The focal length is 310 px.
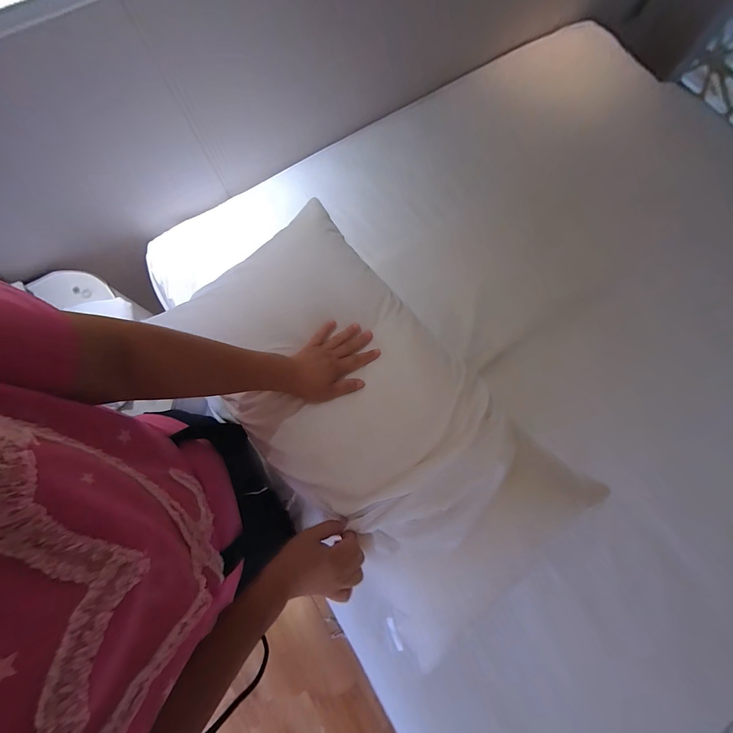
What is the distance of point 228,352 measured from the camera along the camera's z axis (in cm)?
40.8

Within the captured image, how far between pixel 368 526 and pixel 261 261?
489 mm

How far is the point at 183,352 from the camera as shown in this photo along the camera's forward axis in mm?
369

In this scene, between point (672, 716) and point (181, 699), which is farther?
point (672, 716)

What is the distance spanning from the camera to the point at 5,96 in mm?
536

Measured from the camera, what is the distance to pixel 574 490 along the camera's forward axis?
1.604 feet

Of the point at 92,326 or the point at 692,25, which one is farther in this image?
the point at 692,25

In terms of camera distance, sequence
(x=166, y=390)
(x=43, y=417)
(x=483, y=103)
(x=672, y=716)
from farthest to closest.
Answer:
(x=483, y=103) > (x=672, y=716) > (x=166, y=390) > (x=43, y=417)

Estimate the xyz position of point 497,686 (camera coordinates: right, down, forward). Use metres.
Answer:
(0.300, 0.731, 0.715)

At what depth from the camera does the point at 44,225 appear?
743mm

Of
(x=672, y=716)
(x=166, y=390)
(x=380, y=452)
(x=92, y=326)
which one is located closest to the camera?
(x=92, y=326)

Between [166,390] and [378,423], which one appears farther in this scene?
[378,423]

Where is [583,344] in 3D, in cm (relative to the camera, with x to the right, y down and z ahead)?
(68.8, -6.9, 99.2)

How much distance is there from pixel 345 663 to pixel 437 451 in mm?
1115

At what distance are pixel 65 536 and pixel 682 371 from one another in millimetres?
1231

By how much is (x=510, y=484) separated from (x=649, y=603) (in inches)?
21.41

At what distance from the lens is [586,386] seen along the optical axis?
977 mm

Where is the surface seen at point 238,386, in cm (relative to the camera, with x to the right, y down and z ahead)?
(-17.5, 2.7, 42.8)

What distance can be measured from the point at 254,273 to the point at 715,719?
3.881 feet

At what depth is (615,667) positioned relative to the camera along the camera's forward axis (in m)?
0.66

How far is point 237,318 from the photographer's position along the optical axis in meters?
0.60

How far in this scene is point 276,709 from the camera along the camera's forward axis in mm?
1036

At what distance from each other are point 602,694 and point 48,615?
0.98 meters
